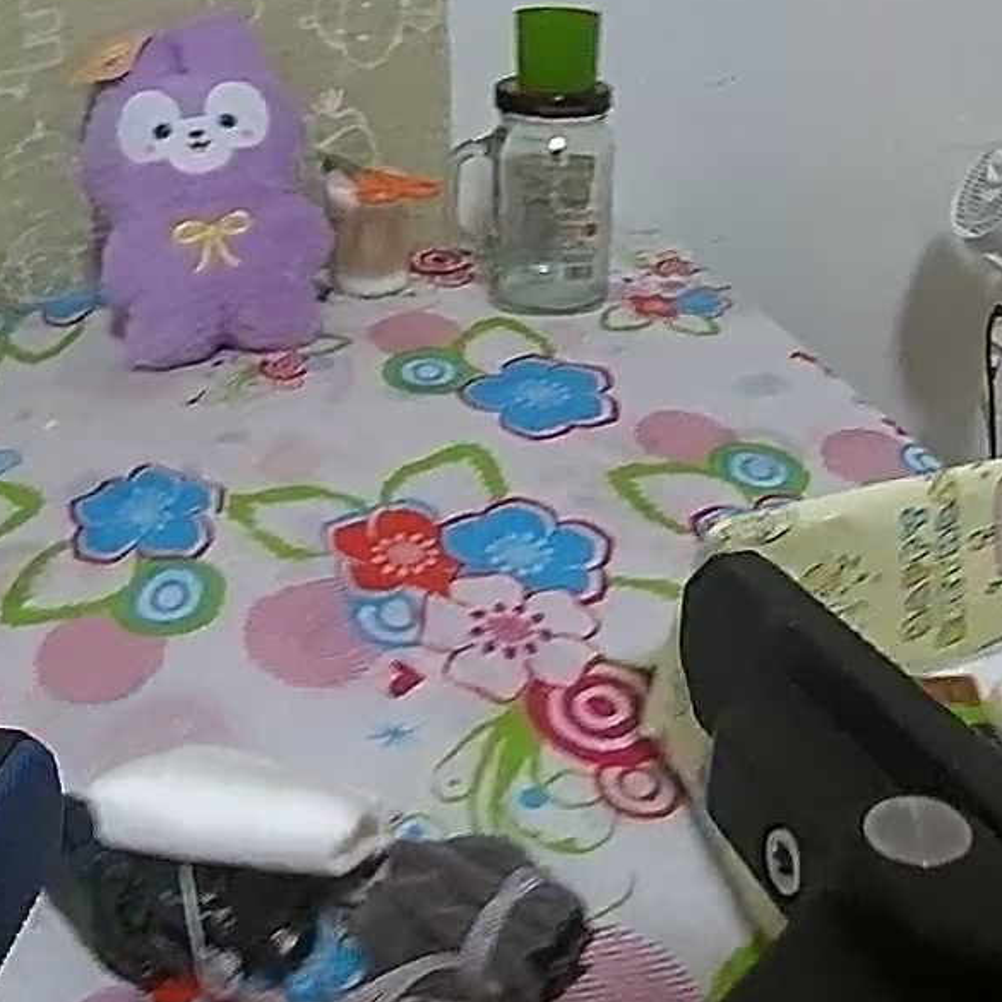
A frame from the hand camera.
### How broad is the purple plush toy in mm? A rough figure will do. Write numbers in words.
one hundred twenty-three millimetres

